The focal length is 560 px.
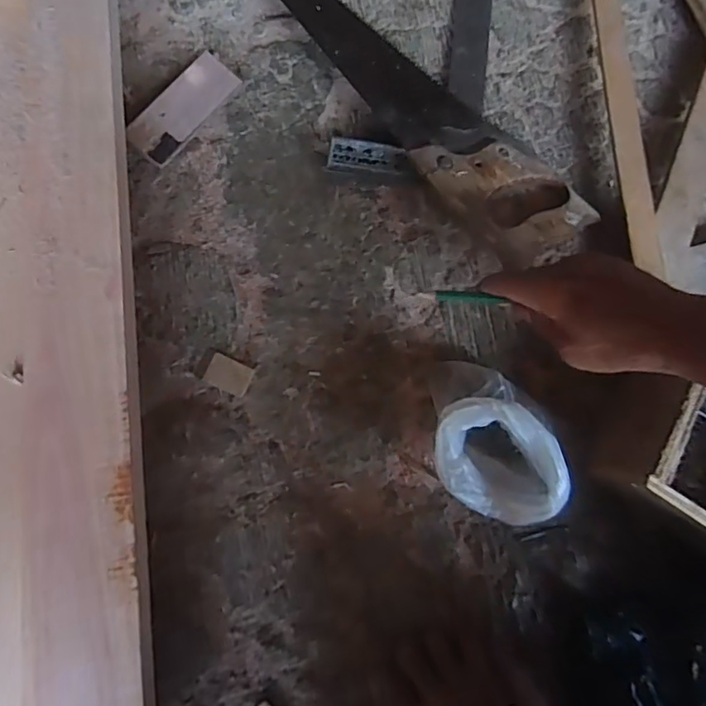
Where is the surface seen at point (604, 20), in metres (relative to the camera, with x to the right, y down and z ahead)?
(0.266, -0.351, 0.544)

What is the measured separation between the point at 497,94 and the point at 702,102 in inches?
7.94

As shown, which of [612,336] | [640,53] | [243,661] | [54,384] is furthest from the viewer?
[640,53]

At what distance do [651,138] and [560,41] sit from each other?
0.476ft

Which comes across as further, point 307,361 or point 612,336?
point 307,361

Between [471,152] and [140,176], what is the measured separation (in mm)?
345

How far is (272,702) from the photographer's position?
526 mm

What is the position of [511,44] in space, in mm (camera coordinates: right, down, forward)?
(177, -344, 576)

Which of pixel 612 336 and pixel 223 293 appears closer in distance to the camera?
pixel 612 336

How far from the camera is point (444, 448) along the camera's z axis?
0.47 metres

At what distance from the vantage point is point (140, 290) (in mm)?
542

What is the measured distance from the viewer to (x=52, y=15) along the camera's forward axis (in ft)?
1.49

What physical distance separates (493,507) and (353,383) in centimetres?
15.9

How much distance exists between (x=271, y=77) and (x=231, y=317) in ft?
0.87

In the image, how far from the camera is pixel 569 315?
1.309ft

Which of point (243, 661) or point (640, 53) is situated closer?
point (243, 661)

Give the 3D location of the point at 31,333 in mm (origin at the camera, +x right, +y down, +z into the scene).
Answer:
(-255, -19, 438)

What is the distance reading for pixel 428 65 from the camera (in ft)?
1.88

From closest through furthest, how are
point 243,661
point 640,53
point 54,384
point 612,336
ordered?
1. point 612,336
2. point 54,384
3. point 243,661
4. point 640,53

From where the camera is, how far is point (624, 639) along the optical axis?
531 millimetres

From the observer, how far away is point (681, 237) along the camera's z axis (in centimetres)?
54.2

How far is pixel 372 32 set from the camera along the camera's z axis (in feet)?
1.84

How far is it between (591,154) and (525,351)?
0.733 ft
